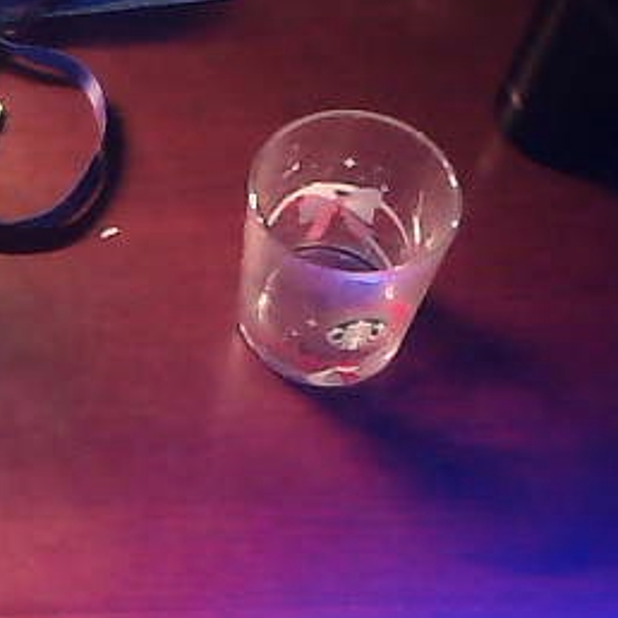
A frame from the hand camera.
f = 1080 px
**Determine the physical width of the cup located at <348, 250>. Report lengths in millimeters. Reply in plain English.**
The real-world width of the cup located at <348, 250> is close to 75 mm.

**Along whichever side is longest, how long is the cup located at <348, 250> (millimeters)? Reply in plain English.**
In the real world, the longest dimension of the cup located at <348, 250> is about 114 mm.

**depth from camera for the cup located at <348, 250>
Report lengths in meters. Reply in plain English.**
Relative to the camera, the cup located at <348, 250> sits at a depth of 0.459 m.

